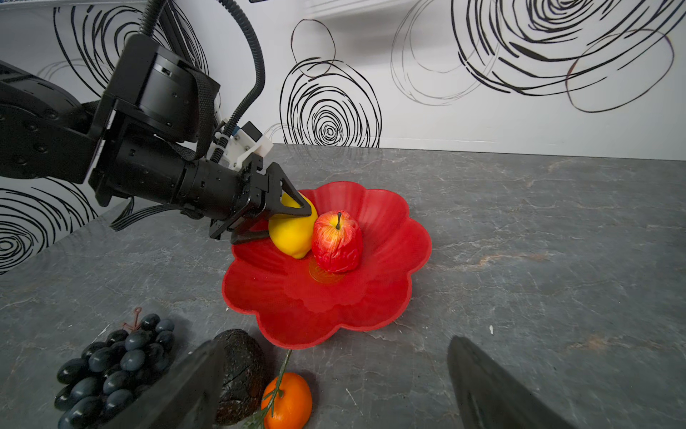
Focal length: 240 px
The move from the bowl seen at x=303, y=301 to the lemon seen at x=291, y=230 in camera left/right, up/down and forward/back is 0.018 m left, 0.082 m up and 0.016 m forward.
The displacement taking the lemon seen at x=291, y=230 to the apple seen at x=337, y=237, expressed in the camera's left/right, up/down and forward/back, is 0.059 m right, 0.006 m down and 0.034 m back.
